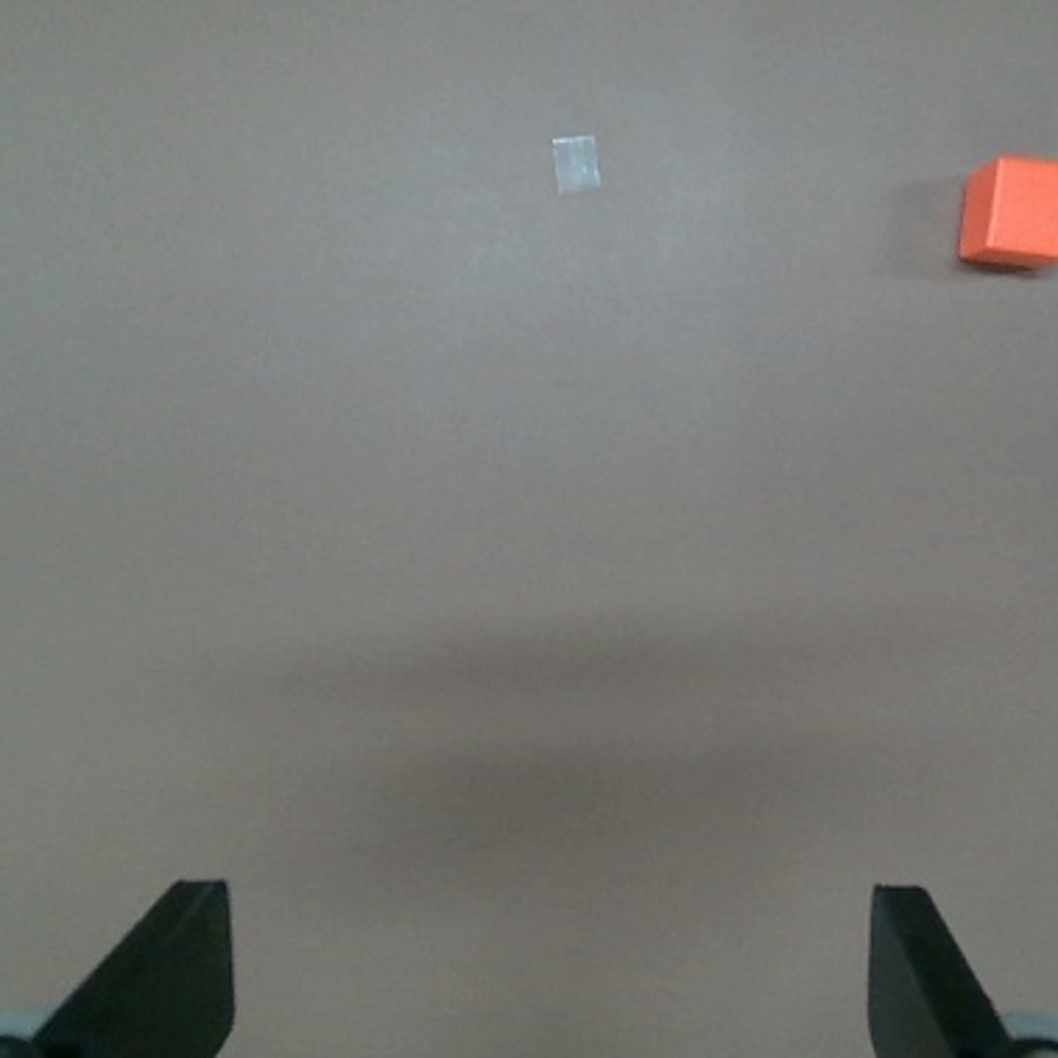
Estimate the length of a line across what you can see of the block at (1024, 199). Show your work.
Actual size ≈ 5.6 cm
Opposite edges: (1017, 267), (1029, 159)
Apparent size = √((1029 - 1017)² + (267 - 159)²) = 109 px
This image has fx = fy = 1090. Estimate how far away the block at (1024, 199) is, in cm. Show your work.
Depth = focal length · actual size / apparent size = 1090 · 5.6 / 109 = 56.0 cm
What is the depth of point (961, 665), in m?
0.651
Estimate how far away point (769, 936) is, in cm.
66.7
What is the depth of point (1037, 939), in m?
0.675
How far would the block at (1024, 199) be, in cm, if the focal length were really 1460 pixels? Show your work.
Depth = focal length · actual size / apparent size = 1460 · 5.6 / 109 = 75.0 cm
